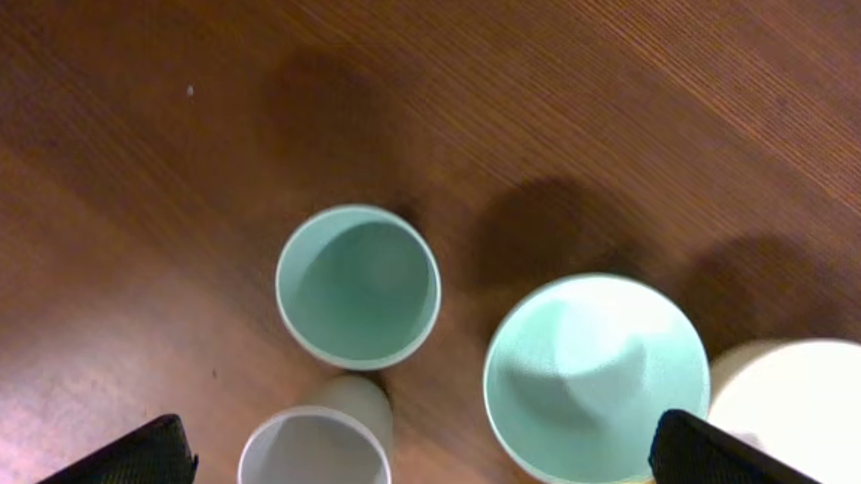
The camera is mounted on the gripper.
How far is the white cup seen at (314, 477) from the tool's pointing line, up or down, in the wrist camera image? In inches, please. 6.5 in down
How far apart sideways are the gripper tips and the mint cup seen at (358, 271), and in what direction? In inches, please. 1.8 in to the left
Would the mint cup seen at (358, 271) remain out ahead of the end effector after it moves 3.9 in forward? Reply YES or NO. YES
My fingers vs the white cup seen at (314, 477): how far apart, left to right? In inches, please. 2.6 in to the left
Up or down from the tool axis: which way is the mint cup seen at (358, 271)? down
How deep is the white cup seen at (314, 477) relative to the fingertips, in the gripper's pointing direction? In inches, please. approx. 5.1 in
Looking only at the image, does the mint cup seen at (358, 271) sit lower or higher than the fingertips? higher
